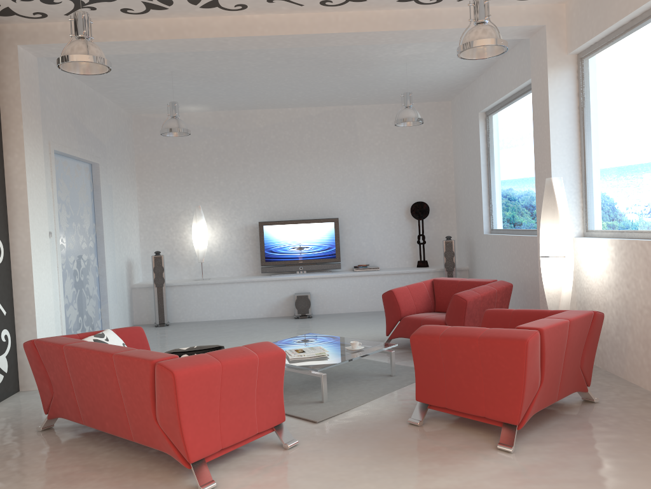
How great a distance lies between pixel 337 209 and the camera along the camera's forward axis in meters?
9.81

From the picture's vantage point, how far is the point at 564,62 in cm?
556

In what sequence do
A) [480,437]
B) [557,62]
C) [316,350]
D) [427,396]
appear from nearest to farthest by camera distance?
[480,437]
[427,396]
[316,350]
[557,62]

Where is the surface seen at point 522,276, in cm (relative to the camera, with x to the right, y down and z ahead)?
(244, 40, 700)

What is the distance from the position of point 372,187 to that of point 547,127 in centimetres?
444

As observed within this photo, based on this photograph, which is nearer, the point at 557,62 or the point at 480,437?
the point at 480,437

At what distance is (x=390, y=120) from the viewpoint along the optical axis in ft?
32.2

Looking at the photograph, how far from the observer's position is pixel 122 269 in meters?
8.69

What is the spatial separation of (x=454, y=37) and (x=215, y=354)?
13.7 feet

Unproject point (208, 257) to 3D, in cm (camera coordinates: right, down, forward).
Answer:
(-202, 23, 975)

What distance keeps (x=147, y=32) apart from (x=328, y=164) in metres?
4.77

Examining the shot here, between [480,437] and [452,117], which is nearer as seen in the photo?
[480,437]

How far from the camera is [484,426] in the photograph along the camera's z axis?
154 inches

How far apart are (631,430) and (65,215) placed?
249 inches

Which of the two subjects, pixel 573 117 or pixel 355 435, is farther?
pixel 573 117

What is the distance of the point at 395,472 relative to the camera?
3.26 metres

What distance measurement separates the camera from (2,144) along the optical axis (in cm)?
536

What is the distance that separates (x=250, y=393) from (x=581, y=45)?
435cm

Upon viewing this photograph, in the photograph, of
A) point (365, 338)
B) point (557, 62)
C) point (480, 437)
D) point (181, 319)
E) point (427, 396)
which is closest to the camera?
point (480, 437)

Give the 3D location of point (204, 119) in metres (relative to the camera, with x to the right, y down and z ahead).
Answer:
(-2.08, -2.15, 9.68)

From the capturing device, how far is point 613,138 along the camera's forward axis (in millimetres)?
5039

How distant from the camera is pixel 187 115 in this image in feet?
31.7

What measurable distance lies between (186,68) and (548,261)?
15.9ft
